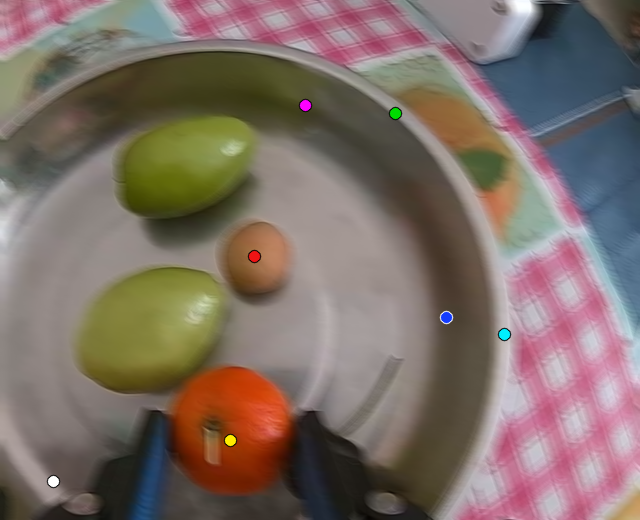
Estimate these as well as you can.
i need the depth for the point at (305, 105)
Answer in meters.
0.171 meters.
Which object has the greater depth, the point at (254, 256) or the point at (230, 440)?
The point at (254, 256).
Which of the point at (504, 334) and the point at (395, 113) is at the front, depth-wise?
The point at (504, 334).
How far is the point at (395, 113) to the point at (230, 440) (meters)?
0.126 meters.
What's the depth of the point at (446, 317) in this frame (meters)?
0.152 meters.
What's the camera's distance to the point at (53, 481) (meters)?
0.127 meters.
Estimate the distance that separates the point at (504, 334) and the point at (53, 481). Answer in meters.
0.174 meters.
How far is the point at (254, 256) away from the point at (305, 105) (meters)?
0.070 meters.
